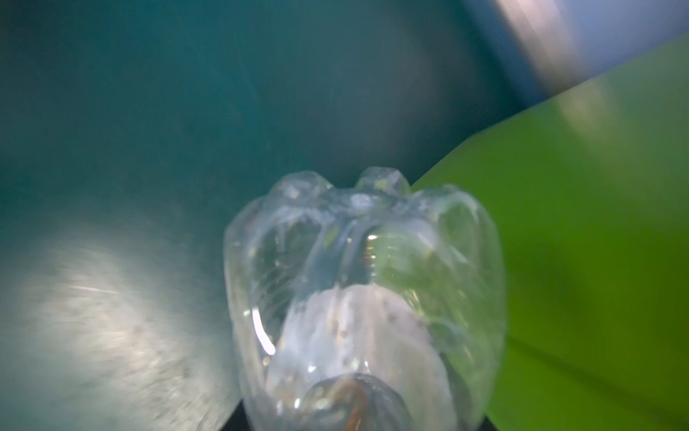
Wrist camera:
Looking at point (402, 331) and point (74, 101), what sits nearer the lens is point (402, 331).
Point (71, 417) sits 203 mm from the camera.
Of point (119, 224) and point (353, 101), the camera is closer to point (119, 224).
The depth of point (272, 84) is 252 mm.
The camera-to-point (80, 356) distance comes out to 204 mm.
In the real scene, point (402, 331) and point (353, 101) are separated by 250 mm, point to point.
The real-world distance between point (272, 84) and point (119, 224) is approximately 175 mm.
